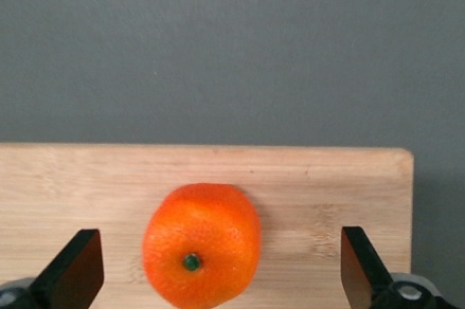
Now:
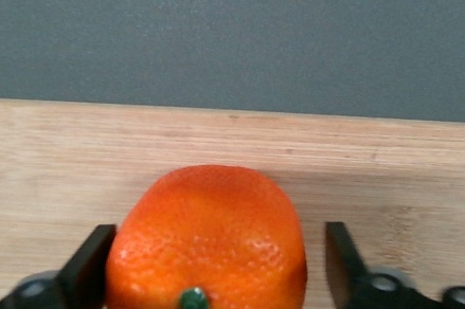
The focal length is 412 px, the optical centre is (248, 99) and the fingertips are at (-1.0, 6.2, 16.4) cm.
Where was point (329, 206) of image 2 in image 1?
[279, 206]
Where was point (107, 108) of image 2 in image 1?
[135, 148]
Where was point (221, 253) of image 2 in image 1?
[205, 234]
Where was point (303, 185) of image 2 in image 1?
[262, 193]
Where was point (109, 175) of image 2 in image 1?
[138, 191]
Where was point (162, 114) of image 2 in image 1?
[170, 151]
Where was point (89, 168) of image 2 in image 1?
[125, 187]
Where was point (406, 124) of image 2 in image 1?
[326, 151]
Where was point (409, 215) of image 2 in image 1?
[331, 209]
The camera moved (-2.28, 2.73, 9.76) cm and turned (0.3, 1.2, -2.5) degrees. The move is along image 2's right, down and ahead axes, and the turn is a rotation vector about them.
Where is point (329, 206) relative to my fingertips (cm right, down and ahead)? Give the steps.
Same point in image 1: (279, 206)
Lens distortion: small
With the camera's turn undone = (279, 206) rotated by (-0.3, -1.2, 2.5) degrees = (266, 209)
Disparity in x = 266 - 329 = -63 px
Pixels from centre = 266 - 248 = 18 px
Depth = (focal length * move right - pixels from centre * move ahead) / disparity = (412 * (-2.28) - 18 * 9.76) / (-63) = (-939.36 - 175.68) / (-63) = -1115.04 / (-63) = 17.7 cm
Right of the camera = (x - centre x) * depth / focal length = (329 - 248) * 17.7 / 412 = 3.5 cm
Down from the camera = (y - centre y) * depth / focal length = (206 - 99) * 17.7 / 412 = 4.6 cm
Offset = (right, down, depth) - fingertips = (3.5, 4.6, 17.7) - (-1.0, 6.2, 16.4) = (4.5, -1.6, 1.3) cm
Is that point where the fingertips would close? no
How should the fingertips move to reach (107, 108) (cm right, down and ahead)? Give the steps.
Same point in image 1: (135, 148)
Lens distortion: small
With the camera's turn undone = (135, 148) rotated by (-0.3, -1.2, 2.5) degrees = (124, 145)
Disparity in y = 145 - 108 = 37 px
Pixels from centre = 145 - 99 = 46 px
Depth = (focal length * move down - pixels from centre * move ahead) / disparity = (412 * 2.73 - 46 * 9.76) / 37 = (1124.76 - 448.96) / 37 = 675.8 / 37 = 18.3 cm
Right of the camera = (x - centre x) * depth / focal length = (107 - 248) * 18.3 / 412 = -6.3 cm
Down from the camera = (y - centre y) * depth / focal length = (108 - 99) * 18.3 / 412 = 0.4 cm
Offset = (right, down, depth) - fingertips = (-6.3, 0.4, 18.3) - (-1.0, 6.2, 16.4) = (-5.3, -5.8, 1.9) cm
Is that point where the fingertips would close? no
